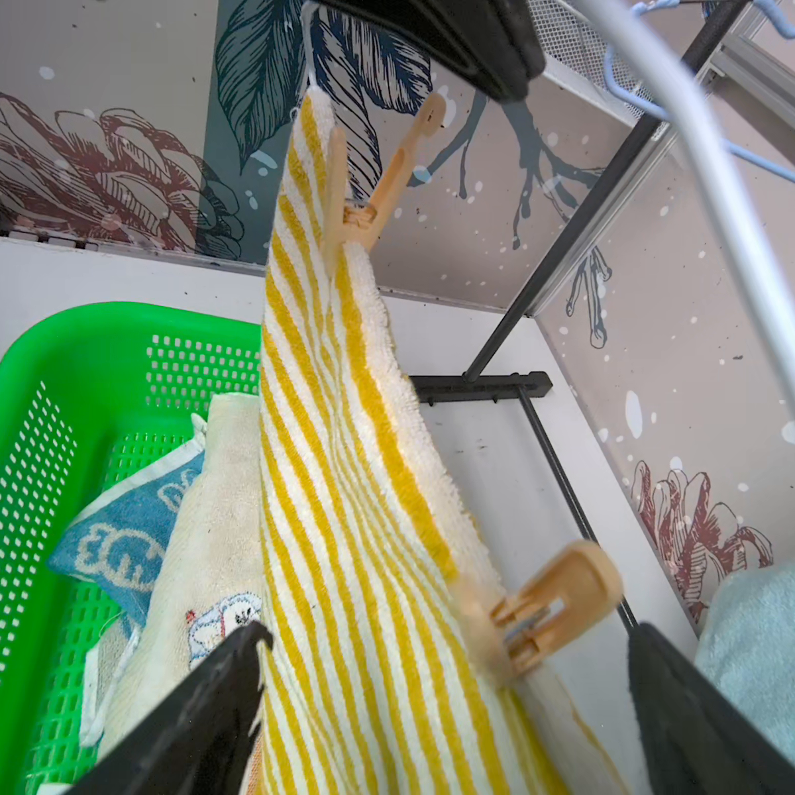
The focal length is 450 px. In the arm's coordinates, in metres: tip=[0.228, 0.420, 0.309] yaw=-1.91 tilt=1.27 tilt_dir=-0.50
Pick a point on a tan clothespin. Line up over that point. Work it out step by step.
Tan clothespin: pixel (575, 591)
Where the gripper would land: (241, 780)
Offset right in the image ~ 0.019 m
Offset up in the image ~ 0.007 m
Image right, in the arm's axes = (cos(yaw), sin(yaw)) = (cos(-1.91), sin(-1.91)) = (-0.333, -0.943)
Image up, in the arm's axes = (-sin(yaw), cos(yaw)) = (0.943, -0.333)
Move = offset right * image right + offset up * image up = 0.019 * (-0.333, -0.943) + 0.007 * (0.943, -0.333) = (0.000, -0.020) m
Goal = tip + move = (0.228, 0.420) + (0.000, -0.020) = (0.228, 0.400) m
Length of the move = sqrt(0.000**2 + (-0.020)**2) = 0.02000 m
Lined up before the move (within 0.02 m)? 0.02000 >= 0.02, so no
